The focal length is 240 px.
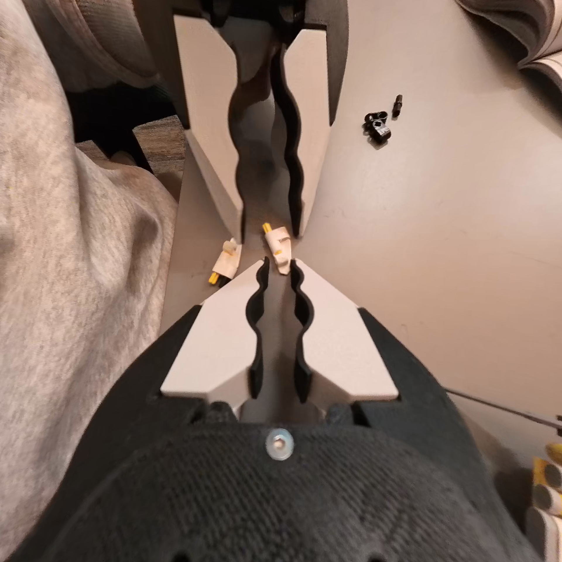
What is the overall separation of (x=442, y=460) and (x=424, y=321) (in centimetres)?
10.2

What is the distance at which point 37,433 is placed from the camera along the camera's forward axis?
11.3 centimetres

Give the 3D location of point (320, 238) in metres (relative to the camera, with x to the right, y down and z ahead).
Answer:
(0.027, -0.029, 0.161)

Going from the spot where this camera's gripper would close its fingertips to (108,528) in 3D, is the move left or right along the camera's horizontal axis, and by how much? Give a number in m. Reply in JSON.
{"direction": "left", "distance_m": 0.029}

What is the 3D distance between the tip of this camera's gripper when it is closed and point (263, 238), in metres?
0.02

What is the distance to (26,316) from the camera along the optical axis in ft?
0.37

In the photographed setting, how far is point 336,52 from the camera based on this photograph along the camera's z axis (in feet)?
0.40

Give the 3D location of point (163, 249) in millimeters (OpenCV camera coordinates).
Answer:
(-92, -25, 184)

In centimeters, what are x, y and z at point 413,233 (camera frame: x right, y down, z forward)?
(8.6, -3.1, 15.4)

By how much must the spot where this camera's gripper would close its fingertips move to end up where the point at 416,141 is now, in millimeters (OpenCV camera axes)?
(99, -87, 20)

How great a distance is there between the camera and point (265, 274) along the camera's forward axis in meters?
0.13

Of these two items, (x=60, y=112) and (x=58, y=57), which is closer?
(x=60, y=112)

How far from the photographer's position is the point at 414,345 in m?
0.14

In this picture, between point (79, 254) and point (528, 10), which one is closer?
point (79, 254)

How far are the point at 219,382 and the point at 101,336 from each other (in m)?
0.12

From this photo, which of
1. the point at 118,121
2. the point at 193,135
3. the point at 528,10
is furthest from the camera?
the point at 118,121

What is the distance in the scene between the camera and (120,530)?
39 millimetres

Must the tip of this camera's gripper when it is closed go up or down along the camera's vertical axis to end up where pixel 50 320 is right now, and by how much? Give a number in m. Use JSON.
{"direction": "down", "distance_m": 0.034}

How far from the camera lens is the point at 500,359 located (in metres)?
0.13

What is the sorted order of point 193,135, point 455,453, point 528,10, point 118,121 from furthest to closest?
point 118,121, point 528,10, point 193,135, point 455,453

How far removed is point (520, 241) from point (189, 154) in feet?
0.79

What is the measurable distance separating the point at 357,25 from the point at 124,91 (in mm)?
253

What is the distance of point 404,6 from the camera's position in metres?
0.21

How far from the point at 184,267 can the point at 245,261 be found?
0.04 meters

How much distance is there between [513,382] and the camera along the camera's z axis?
0.12 meters

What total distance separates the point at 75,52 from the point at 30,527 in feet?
1.15

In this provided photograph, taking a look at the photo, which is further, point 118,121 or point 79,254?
point 118,121
